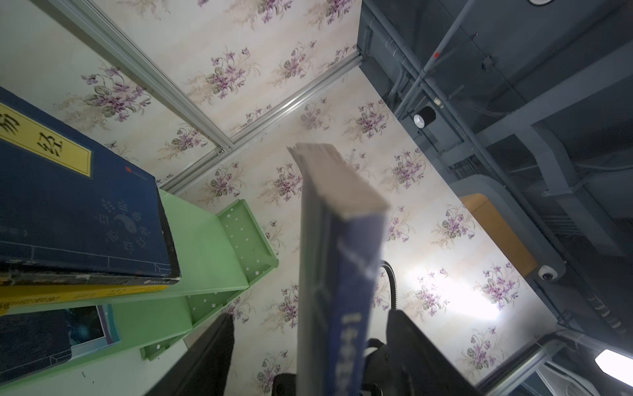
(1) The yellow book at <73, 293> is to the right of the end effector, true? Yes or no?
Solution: No
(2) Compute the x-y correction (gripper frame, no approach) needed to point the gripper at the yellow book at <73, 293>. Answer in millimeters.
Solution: Left: 189 mm, down: 58 mm
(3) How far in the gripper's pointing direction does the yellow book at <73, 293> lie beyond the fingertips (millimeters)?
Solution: 67 mm
